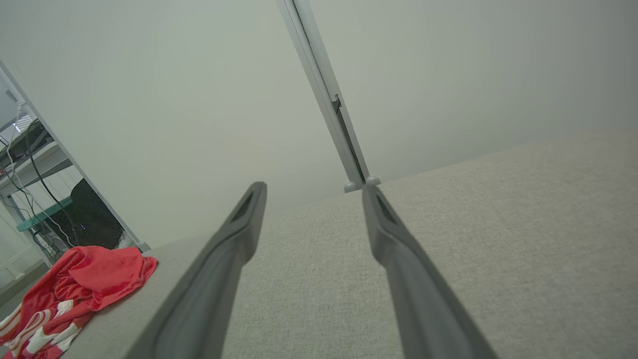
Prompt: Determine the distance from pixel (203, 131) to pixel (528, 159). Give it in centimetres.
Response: 77.4 centimetres

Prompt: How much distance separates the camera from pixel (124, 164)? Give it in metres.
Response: 0.860 metres

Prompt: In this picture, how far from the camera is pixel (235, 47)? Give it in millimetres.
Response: 622 millimetres

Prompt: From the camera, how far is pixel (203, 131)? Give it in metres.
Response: 0.745 metres

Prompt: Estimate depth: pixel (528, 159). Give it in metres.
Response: 0.326 metres

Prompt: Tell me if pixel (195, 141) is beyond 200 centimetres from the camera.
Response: nope

